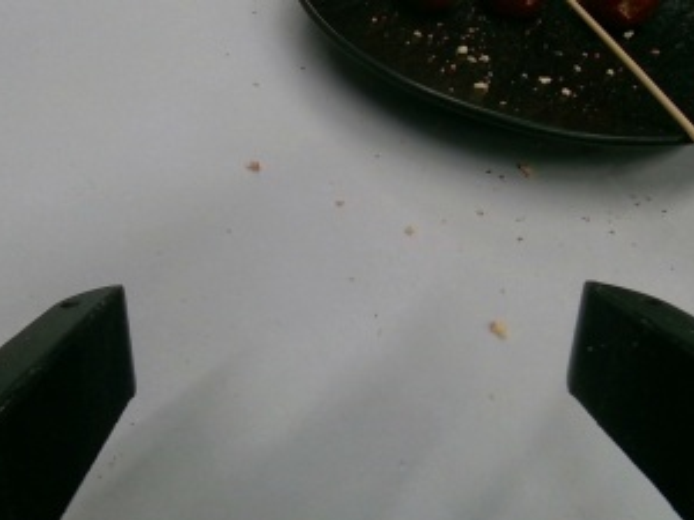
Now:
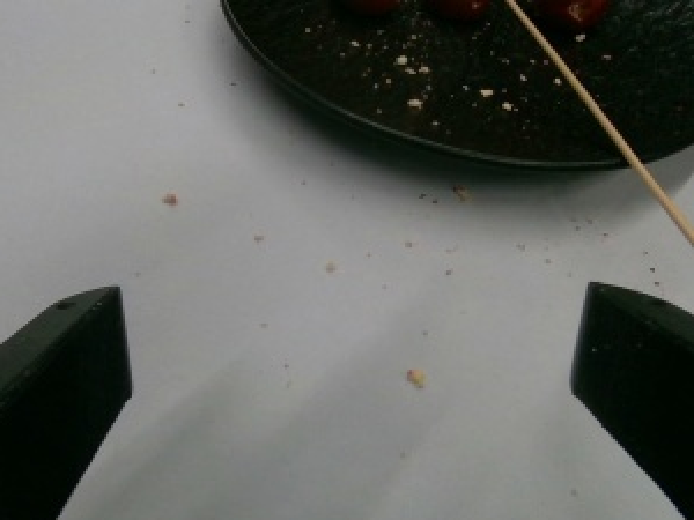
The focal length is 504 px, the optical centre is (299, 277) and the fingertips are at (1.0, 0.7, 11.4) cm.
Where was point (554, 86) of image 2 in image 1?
[607, 76]
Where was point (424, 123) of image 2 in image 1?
[492, 102]
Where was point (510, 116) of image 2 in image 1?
[569, 101]
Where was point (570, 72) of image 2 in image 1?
[629, 58]
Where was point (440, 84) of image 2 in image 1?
[500, 72]
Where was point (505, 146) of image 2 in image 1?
[570, 122]
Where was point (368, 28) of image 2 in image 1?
[429, 22]
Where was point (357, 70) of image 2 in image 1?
[423, 56]
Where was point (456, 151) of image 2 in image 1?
[524, 123]
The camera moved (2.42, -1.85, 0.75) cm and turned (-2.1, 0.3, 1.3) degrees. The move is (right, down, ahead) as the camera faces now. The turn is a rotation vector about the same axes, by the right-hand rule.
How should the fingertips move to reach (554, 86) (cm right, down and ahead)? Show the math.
Match in image 1: (607, 76)
Lens distortion: small
Corrected for the turn = (607, 76) rotated by (2.1, -0.3, -1.3) degrees = (603, 48)
Disparity in x = 603 − 554 = 49 px
Pixels from centre = 603 − 299 = 304 px
Depth = (focal length × move right − pixels from centre × move ahead) / disparity = (504 × 2.42 − 304 × 0.75) / 49 = (1219.68 − 228) / 49 = 991.68 / 49 = 20.2 cm
Right of the camera ≈ 10.3 cm
Down from the camera ≈ -7.8 cm
From the fingertips = (right, down, depth) − fingertips = (10.3, -7.8, 20.2) − (1.0, 0.7, 11.4) = (9.3, -8.5, 8.8) cm
Between the fingers? no
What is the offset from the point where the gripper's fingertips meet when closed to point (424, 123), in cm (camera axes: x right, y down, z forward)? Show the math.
Match in image 1: (492, 102)
Lens distortion: small
Corrected for the turn = (492, 102) rotated by (2.1, -0.3, -1.3) degrees = (487, 77)
Disparity in x = 487 − 424 = 63 px
Pixels from centre = 487 − 299 = 188 px
Depth = (focal length × move right − pixels from centre × move ahead) / disparity = (504 × 2.42 − 188 × 0.75) / 63 = (1219.68 − 141) / 63 = 1078.68 / 63 = 17.1 cm
Right of the camera = (x − centre x) × depth / focal length = (424 − 299) × 17.1 / 504 = 4.2 cm
Down from the camera = (y − centre y) × depth / focal length = (123 − 277) × 17.1 / 504 = -5.2 cm
From the fingertips = (right, down, depth) − fingertips = (4.2, -5.2, 17.1) − (1.0, 0.7, 11.4) = (3.2, -5.9, 5.7) cm
Between the fingers? no
